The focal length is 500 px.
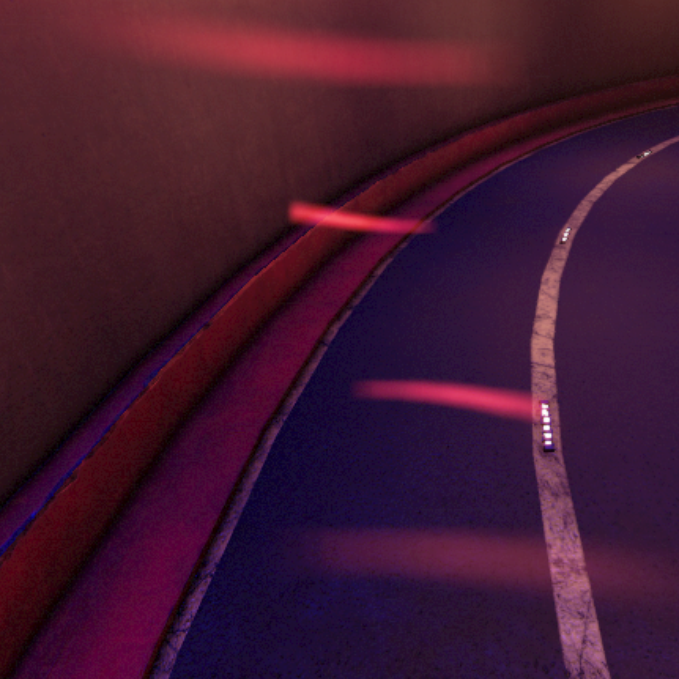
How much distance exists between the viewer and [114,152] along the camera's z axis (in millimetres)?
8831

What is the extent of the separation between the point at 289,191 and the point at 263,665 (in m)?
11.2

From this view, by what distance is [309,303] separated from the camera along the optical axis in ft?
44.0

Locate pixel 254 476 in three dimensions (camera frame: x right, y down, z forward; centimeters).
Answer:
(-135, 224, 891)

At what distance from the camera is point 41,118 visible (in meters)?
7.58

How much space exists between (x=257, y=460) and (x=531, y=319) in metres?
6.78

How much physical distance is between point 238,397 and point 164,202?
4.09 m

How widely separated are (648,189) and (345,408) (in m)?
15.0

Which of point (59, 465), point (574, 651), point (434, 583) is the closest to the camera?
point (574, 651)

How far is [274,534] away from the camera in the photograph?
25.9ft

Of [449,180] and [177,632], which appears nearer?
[177,632]

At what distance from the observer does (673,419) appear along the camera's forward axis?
8174 millimetres

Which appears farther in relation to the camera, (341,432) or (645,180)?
(645,180)

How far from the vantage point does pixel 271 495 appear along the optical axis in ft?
27.9

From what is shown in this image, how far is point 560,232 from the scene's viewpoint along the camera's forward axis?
15.1m

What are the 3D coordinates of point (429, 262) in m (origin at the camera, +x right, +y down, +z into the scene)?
(2.74, -2.35, 14.70)

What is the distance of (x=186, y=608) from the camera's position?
7.22 m

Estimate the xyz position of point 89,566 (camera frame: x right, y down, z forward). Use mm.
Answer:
(-3446, 3134, 7907)

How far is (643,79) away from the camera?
95.3 ft

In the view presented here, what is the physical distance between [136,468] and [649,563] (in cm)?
778

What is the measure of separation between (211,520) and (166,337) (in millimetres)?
3874

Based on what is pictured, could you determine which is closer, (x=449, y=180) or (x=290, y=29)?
(x=290, y=29)

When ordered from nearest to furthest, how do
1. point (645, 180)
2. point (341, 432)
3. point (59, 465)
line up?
point (59, 465) → point (341, 432) → point (645, 180)
